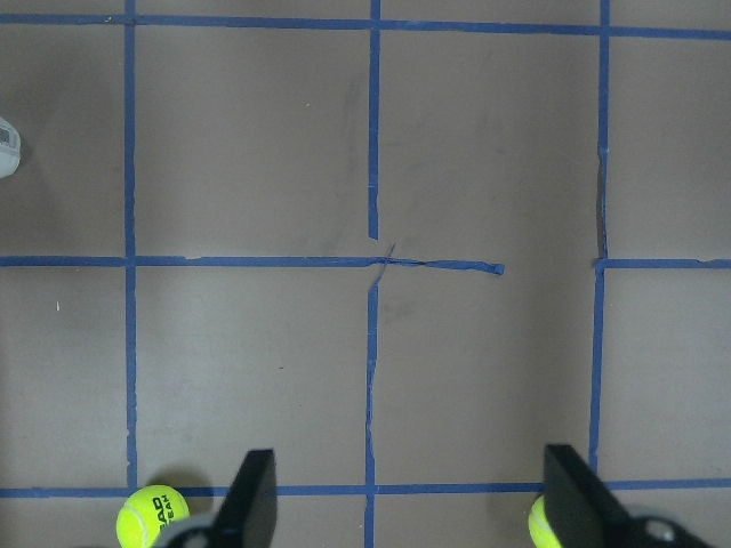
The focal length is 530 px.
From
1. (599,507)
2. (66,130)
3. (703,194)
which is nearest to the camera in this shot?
(599,507)

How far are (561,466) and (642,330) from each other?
0.491 m

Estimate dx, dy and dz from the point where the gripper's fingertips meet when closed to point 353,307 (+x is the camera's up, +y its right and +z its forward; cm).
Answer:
(2.5, -2.6, 38.6)

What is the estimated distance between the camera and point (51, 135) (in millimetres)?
522

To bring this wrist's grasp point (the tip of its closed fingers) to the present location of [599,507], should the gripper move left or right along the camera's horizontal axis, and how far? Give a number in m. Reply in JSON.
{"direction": "right", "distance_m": 0.038}

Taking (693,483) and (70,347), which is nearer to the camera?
(70,347)

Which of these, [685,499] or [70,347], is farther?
[685,499]

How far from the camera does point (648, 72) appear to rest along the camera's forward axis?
0.548 meters

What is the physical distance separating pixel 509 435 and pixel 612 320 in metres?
0.164

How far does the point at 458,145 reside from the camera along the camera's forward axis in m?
0.543

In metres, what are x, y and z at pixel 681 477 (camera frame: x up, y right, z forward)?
(-0.219, 0.341, 0.573)

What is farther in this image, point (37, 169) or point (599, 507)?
point (37, 169)

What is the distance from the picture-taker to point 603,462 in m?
0.568

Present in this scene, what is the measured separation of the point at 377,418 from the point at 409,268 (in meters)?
0.160

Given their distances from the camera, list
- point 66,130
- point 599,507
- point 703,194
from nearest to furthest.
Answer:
point 599,507
point 66,130
point 703,194

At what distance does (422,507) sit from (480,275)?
0.830 ft

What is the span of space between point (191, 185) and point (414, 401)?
31.7cm

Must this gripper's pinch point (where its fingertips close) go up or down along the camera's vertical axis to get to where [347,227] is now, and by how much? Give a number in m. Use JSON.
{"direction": "up", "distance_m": 0.107}

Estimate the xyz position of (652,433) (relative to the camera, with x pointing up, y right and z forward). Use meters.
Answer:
(-0.169, 0.308, 0.569)

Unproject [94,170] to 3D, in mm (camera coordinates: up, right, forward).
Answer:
(105, -271, 526)

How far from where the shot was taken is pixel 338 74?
1.750 feet

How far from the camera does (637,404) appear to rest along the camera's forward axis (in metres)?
0.567

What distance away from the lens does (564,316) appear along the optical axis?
558 millimetres

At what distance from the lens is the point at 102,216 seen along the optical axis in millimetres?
529

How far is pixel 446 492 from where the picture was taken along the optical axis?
56.2cm

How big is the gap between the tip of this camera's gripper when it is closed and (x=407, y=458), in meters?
0.420

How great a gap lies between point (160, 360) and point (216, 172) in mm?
199
